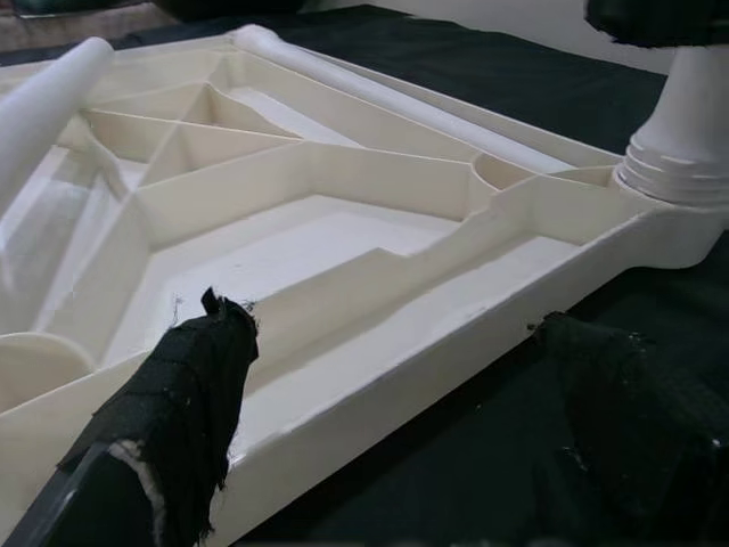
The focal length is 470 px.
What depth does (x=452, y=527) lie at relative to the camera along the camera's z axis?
13.1cm

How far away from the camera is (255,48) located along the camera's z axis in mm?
429

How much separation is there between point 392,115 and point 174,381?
0.266 meters

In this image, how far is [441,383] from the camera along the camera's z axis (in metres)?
0.154

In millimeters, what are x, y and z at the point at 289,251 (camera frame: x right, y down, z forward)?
(-39, -11, 229)

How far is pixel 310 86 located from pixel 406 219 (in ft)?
0.587

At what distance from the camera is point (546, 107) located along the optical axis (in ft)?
1.276

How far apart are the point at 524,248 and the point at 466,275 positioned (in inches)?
1.40

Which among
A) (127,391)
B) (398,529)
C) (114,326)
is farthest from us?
(114,326)

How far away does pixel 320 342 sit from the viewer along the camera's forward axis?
0.179 m

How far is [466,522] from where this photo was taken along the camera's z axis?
13.2 centimetres

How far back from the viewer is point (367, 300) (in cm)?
18.9

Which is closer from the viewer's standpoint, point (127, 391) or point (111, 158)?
point (127, 391)

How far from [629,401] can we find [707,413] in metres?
0.012

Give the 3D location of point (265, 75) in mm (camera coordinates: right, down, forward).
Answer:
(-92, -175, 413)

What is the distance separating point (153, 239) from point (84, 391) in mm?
131

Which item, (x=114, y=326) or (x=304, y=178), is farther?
(x=304, y=178)

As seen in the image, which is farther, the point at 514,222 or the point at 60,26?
the point at 60,26

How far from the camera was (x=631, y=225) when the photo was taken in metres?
0.195

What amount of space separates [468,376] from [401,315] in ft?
0.130

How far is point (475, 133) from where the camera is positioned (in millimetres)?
269

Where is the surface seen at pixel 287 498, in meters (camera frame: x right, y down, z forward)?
(-0.023, 0.064, 0.132)

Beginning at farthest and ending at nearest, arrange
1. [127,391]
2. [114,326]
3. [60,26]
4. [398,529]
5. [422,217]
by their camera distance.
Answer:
[60,26] > [422,217] > [114,326] > [398,529] > [127,391]
